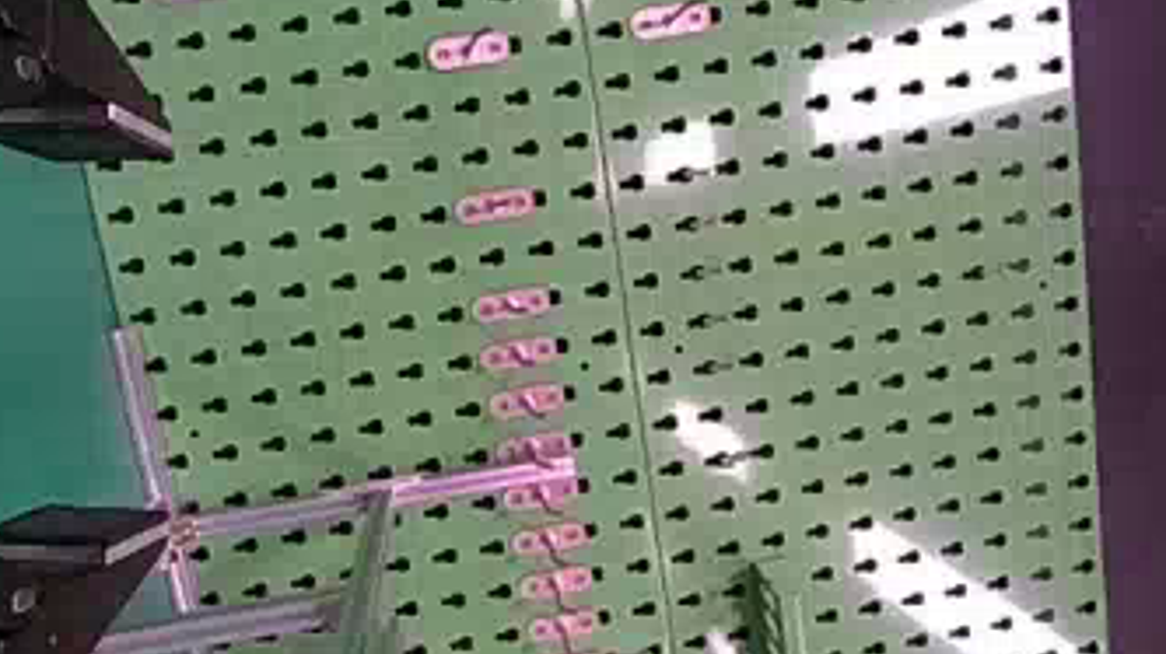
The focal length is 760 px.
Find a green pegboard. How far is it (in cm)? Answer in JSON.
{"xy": [800, 239], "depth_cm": 77.3}
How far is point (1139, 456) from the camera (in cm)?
120.7
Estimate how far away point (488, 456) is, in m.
0.780
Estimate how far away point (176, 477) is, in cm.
76.1
